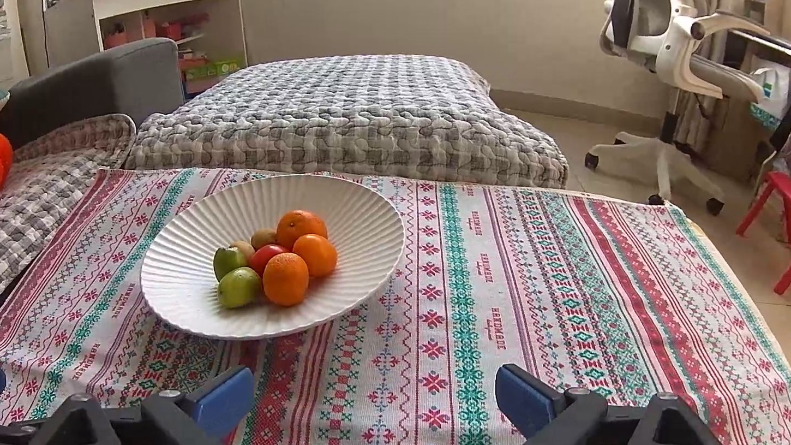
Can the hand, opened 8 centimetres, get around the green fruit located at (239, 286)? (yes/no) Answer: Yes.
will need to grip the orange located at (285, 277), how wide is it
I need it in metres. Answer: 0.032 metres.
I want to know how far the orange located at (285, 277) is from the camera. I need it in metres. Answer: 0.270 metres.
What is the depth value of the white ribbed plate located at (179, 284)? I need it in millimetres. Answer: 291 millimetres.
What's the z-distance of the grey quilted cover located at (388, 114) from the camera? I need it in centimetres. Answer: 47.8 centimetres.
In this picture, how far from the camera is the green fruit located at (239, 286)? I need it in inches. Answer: 10.8 inches.
